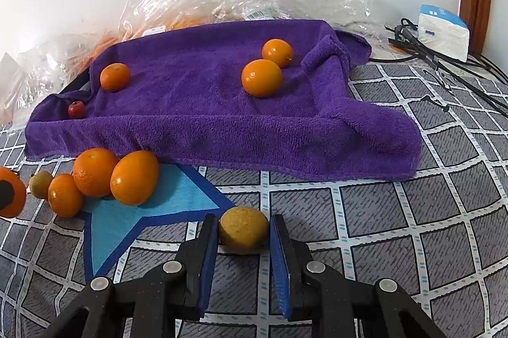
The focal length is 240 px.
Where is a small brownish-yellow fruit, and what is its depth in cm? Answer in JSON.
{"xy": [244, 226], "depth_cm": 10.8}
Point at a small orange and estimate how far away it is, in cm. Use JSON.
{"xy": [136, 173], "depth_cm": 14.1}
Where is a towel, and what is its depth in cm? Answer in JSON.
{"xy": [185, 108], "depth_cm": 20.7}
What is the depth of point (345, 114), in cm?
12.3
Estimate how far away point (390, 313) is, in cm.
4.9
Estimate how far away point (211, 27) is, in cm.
28.3
